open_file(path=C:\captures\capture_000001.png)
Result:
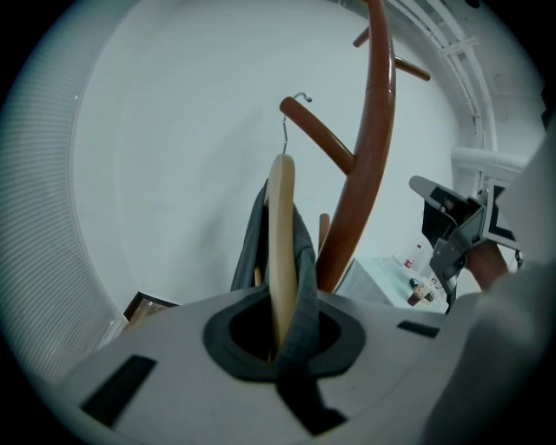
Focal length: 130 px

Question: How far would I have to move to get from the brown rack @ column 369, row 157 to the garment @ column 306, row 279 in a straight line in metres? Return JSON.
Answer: {"result_m": 0.106}

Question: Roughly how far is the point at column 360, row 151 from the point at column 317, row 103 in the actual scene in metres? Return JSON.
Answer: {"result_m": 0.560}

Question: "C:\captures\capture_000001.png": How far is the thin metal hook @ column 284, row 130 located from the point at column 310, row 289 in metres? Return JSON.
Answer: {"result_m": 0.552}

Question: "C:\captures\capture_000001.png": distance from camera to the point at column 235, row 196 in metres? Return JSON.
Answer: {"result_m": 0.520}

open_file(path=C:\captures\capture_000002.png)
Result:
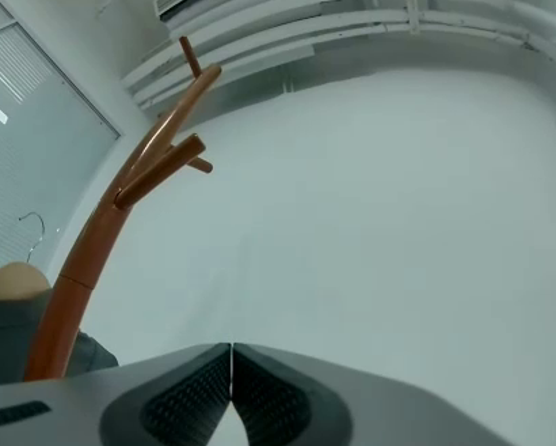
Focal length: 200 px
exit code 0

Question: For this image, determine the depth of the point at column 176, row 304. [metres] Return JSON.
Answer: {"result_m": 0.560}

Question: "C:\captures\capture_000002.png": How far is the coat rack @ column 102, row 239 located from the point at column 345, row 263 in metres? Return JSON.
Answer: {"result_m": 0.523}

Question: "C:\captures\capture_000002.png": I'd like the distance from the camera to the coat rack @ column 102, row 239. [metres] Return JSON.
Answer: {"result_m": 0.119}

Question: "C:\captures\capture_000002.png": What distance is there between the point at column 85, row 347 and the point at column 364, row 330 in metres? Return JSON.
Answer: {"result_m": 0.549}

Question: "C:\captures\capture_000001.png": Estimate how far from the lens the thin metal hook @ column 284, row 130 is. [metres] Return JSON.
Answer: {"result_m": 0.454}

